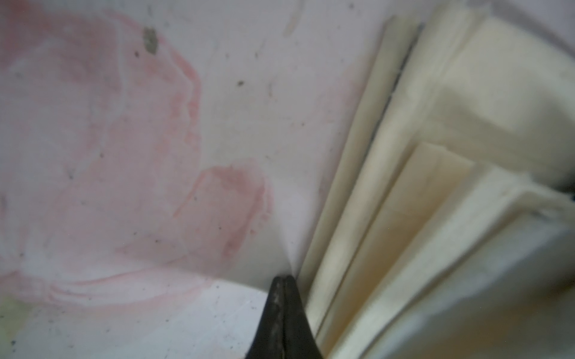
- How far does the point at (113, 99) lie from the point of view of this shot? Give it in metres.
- ~0.061 metres.
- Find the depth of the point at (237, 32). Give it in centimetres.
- ~6.0 centimetres.
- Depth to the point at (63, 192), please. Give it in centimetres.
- ~6.8 centimetres.
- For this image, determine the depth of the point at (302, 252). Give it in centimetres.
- ~9.1 centimetres.
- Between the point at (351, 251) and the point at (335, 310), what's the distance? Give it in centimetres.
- ~3.1 centimetres.
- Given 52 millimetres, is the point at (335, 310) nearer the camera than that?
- Nope.
